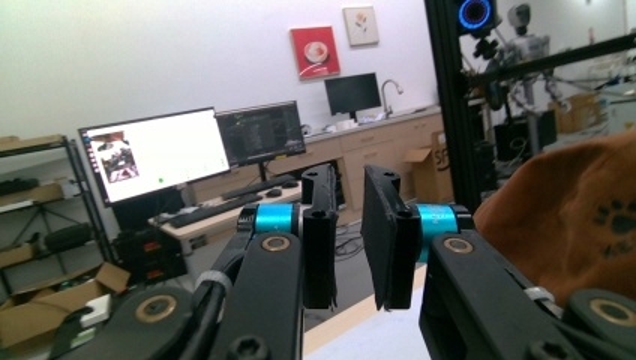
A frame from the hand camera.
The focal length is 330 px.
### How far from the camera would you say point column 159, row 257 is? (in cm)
252.6cm

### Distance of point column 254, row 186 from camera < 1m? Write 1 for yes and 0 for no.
0

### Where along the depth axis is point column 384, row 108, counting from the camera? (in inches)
138.3in

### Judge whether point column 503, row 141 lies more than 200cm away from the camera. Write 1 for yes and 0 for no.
1

